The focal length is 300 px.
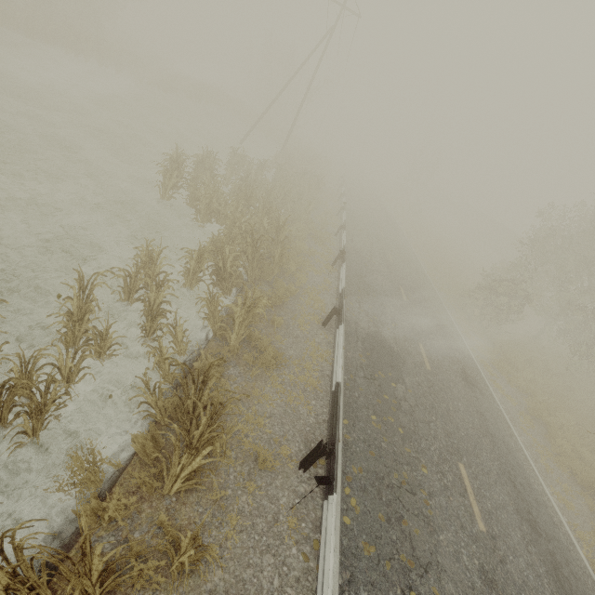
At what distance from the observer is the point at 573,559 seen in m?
7.31

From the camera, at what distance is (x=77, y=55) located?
906 inches

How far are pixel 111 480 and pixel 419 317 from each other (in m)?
13.3

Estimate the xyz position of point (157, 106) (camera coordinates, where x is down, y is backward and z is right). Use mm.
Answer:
(-15593, -24281, -11420)

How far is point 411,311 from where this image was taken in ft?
47.4

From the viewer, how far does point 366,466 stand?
6.49 meters

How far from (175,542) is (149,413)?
7.35 feet

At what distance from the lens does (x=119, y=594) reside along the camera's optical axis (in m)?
3.62

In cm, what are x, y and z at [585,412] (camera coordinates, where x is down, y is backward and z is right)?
(602, -1560, 1509)

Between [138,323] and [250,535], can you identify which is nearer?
[250,535]

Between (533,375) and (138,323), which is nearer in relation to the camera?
(138,323)

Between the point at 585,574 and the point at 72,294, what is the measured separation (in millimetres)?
14100

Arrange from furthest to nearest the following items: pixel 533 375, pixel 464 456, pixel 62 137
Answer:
pixel 533 375, pixel 62 137, pixel 464 456

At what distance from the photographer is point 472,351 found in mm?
15039

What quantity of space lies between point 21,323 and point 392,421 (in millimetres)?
8842

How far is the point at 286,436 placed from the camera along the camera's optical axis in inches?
250

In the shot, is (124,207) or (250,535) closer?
(250,535)

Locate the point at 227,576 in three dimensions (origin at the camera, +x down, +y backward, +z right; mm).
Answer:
(3943, -4199, -991)

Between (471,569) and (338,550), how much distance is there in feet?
9.66

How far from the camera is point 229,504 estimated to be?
16.0 ft

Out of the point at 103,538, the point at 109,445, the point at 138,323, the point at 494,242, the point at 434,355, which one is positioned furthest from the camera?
the point at 494,242
